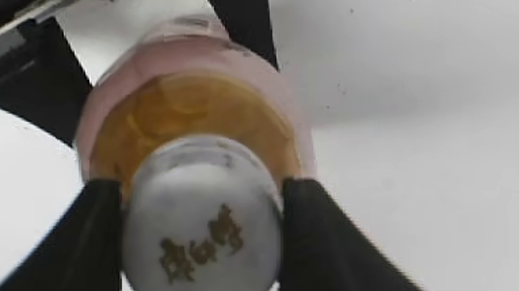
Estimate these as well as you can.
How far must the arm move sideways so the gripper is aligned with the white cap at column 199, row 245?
0.1 cm left
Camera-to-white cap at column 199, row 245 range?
~11.3 cm
